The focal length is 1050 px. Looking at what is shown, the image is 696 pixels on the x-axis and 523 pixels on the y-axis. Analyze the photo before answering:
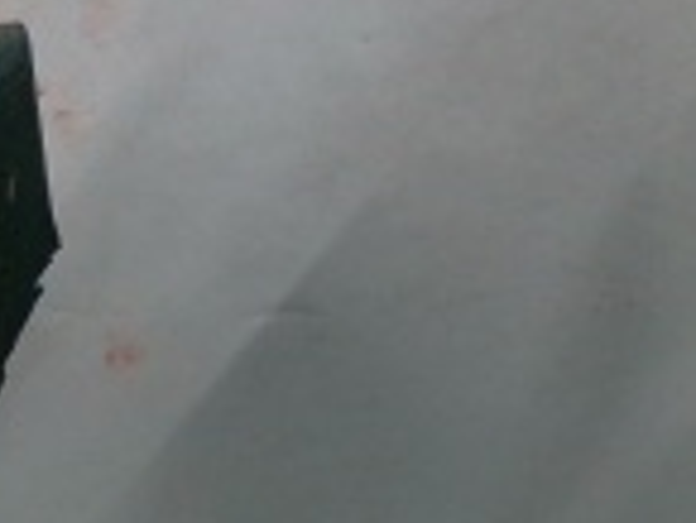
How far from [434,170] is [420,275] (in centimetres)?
1.3

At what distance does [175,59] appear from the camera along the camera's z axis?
0.442 ft

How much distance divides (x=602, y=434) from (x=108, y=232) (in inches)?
2.50

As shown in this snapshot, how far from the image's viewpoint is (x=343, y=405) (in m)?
0.119

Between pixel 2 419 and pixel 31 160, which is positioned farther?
pixel 2 419

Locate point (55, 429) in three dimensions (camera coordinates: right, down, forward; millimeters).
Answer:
(-35, 20, 125)

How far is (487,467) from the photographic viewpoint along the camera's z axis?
0.114 meters

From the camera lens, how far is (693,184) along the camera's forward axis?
0.382 feet

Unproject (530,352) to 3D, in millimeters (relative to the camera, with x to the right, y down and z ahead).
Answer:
(20, 10, 116)

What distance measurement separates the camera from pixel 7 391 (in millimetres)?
128

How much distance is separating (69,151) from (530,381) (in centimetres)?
6.5

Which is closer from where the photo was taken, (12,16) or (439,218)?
(439,218)

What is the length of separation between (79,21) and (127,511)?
64 mm

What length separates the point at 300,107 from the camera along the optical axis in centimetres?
12.9

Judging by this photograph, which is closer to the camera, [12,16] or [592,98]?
[592,98]

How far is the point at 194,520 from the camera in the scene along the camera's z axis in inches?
4.69

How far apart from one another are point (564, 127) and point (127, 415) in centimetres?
6.1

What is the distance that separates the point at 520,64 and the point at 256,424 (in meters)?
0.052

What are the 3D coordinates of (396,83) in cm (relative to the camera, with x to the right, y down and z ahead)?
(0.6, -2.2, 12.7)

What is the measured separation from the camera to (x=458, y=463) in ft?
0.376

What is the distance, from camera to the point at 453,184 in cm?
12.2
